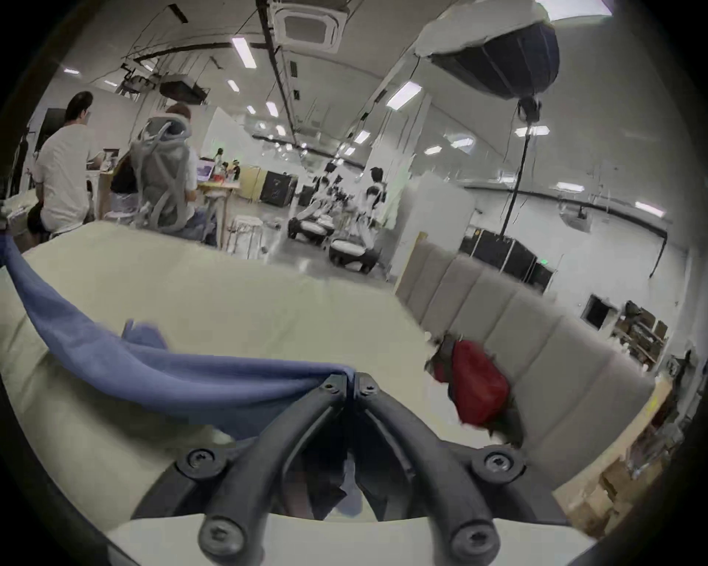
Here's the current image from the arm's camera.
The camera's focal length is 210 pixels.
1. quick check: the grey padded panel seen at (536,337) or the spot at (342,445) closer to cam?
the spot at (342,445)
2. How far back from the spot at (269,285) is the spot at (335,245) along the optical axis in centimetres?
213.7 centimetres
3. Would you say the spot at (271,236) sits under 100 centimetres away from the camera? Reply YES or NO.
NO
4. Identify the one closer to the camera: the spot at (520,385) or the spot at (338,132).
the spot at (520,385)
